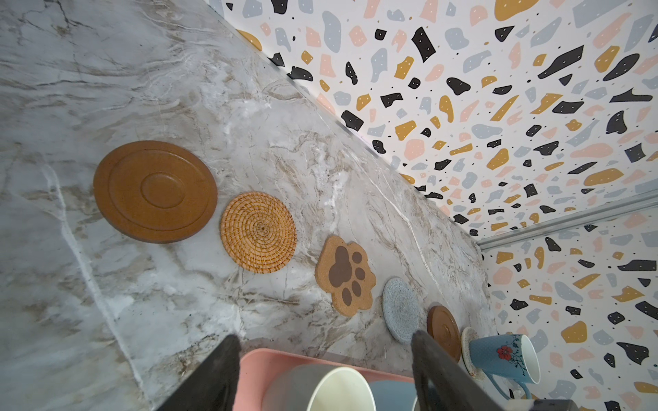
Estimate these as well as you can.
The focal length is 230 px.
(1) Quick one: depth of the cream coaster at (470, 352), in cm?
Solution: 52.9
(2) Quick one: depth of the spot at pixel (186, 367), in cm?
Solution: 22.2
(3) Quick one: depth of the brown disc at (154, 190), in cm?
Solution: 24.8
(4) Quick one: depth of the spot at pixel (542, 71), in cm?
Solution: 42.1
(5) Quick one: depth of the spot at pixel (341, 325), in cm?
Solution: 34.7
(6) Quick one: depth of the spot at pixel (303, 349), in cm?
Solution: 29.9
